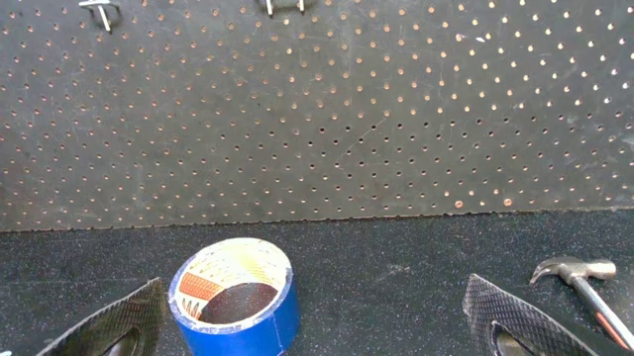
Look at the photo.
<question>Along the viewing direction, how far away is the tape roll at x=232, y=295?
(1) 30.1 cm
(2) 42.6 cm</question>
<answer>1</answer>
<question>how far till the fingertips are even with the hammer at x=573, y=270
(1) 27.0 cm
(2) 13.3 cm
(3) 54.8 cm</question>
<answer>2</answer>
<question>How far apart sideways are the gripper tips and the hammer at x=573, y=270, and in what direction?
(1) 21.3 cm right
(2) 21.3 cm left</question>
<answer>1</answer>
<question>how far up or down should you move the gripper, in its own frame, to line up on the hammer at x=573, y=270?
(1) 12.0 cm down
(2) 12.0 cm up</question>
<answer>1</answer>
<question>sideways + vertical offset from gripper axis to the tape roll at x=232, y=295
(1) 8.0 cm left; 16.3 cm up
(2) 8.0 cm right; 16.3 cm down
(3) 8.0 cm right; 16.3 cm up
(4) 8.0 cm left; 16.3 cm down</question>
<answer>4</answer>
